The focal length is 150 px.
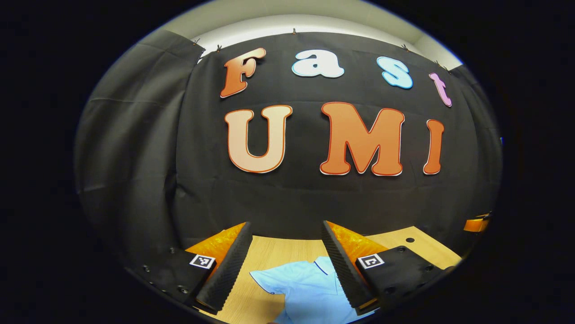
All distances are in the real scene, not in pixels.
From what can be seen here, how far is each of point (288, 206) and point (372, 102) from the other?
2.077ft

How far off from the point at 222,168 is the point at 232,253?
63.6 centimetres

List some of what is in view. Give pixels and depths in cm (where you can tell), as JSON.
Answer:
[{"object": "black cloth wall", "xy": [287, 198], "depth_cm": 60.4}, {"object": "shirt", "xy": [310, 288]}, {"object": "wooden table", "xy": [269, 252], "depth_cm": 51.7}]

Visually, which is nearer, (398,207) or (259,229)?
(398,207)

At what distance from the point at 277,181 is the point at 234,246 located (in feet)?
1.67

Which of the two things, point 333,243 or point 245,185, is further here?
point 245,185

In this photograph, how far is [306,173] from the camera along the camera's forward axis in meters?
0.57

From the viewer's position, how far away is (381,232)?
21.72 inches

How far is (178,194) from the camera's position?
23.41 inches

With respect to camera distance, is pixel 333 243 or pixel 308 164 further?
pixel 308 164

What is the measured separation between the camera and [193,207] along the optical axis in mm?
631

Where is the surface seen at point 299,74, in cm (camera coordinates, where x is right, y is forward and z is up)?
(5.6, 53.2, 47.0)

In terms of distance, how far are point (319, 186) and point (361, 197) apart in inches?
7.74

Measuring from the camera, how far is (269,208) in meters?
0.62

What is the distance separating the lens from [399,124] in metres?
0.45

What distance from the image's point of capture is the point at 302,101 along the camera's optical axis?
0.54 metres

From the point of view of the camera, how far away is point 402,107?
0.44 metres

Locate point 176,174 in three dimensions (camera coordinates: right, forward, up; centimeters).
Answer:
(-59.4, 59.9, -5.7)
